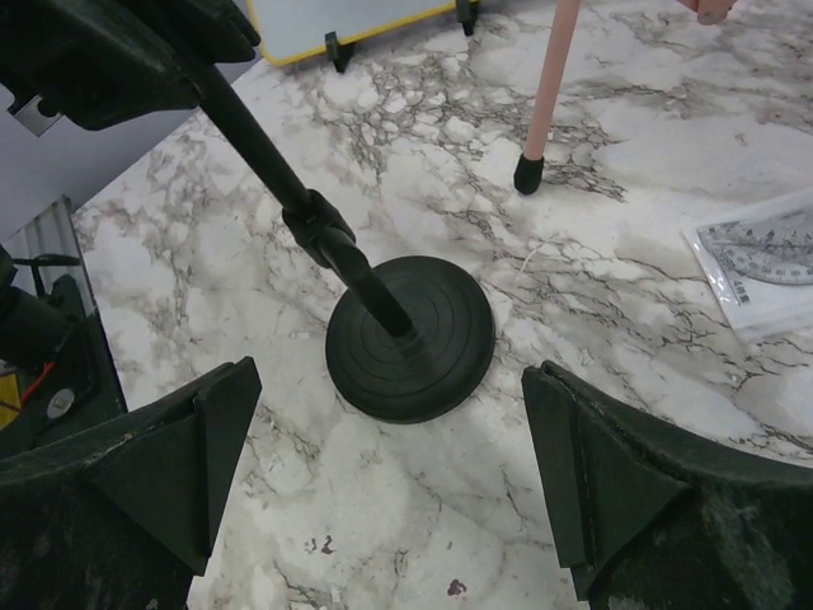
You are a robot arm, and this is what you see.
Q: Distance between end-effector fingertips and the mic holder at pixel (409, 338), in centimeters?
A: Approx. 16.0cm
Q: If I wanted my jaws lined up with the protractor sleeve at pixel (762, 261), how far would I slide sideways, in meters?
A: Right by 0.200m
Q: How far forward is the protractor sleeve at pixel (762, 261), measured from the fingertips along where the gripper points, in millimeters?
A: Approx. 112mm
